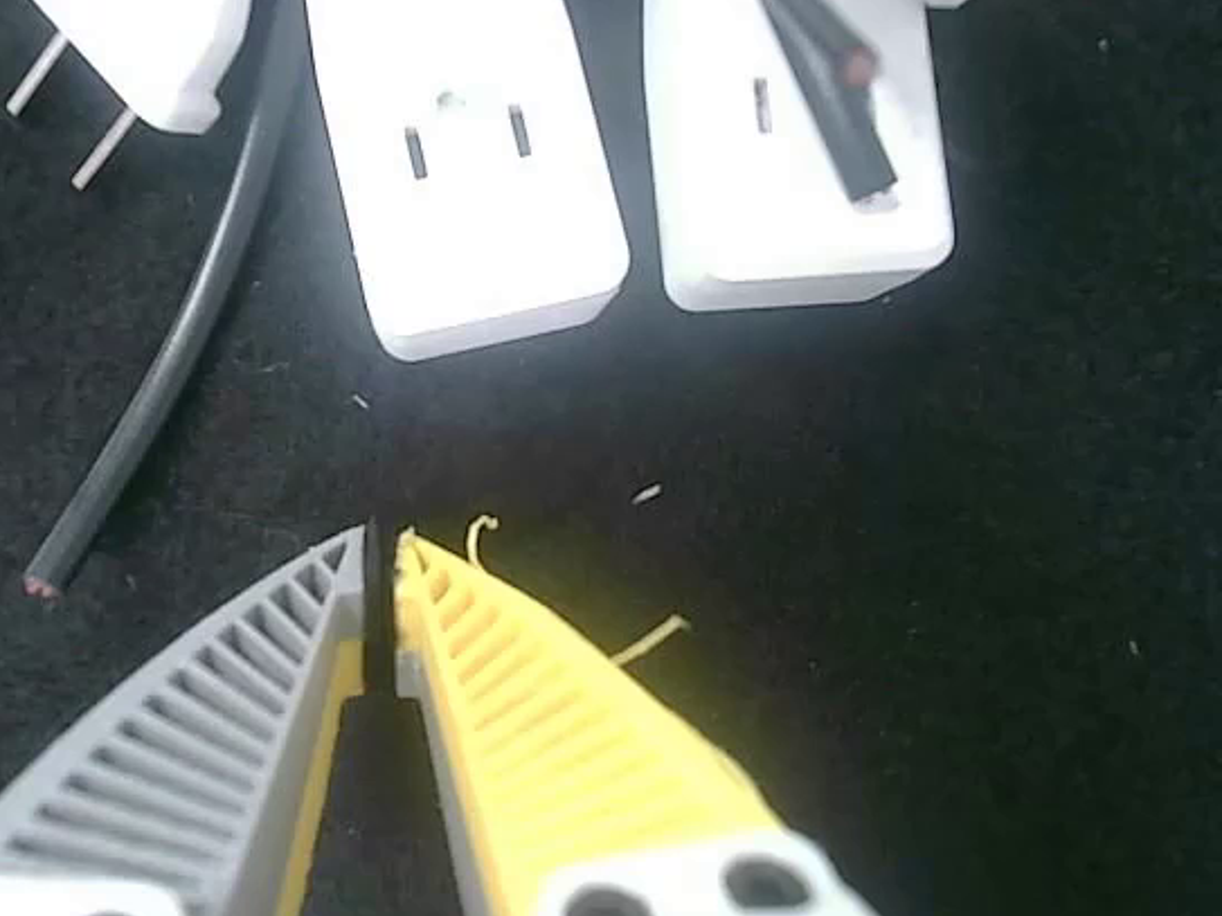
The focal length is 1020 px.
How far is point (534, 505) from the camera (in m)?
0.13
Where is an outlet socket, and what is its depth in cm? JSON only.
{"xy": [457, 147], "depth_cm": 11.9}
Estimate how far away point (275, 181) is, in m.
0.14
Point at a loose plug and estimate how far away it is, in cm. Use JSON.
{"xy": [154, 7], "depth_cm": 12.1}
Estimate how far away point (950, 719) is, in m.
0.13
